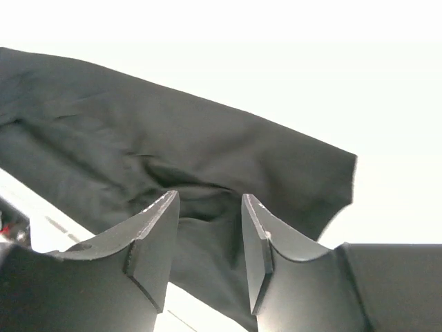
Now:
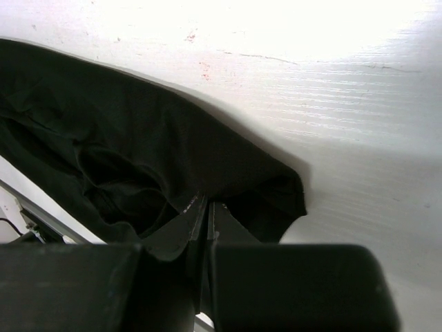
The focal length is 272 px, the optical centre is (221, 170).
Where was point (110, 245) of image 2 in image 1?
on the gripper
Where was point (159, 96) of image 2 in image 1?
[257, 121]
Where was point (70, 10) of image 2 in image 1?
[188, 26]
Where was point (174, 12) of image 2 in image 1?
[301, 69]
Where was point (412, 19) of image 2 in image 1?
out of view
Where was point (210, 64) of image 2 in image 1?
[316, 113]
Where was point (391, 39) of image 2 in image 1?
out of view
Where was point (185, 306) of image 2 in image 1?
on the gripper
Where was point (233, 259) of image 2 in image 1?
on the gripper
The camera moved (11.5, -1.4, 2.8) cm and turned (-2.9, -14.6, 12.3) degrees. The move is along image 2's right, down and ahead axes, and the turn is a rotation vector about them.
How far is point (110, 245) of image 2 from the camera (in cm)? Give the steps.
In image 1: it moves with the camera, so can't triangulate
Depth ≈ 3.5 cm
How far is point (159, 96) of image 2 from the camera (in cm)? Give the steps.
In image 1: (257, 121)
Lens distortion: small
With the camera's turn undone = (257, 121) rotated by (2.9, 14.6, -12.3) degrees = (318, 88)
Shift in x = 318 - 159 = 159 px
Pixels from centre = 318 - 221 = 97 px
Depth = (focal length × move right - pixels from centre × move ahead) / shift = (272 × 11.5 - 97 × 2.8) / 159 = (3128 - 271.6) / 159 = 2856.4 / 159 = 18.0 cm
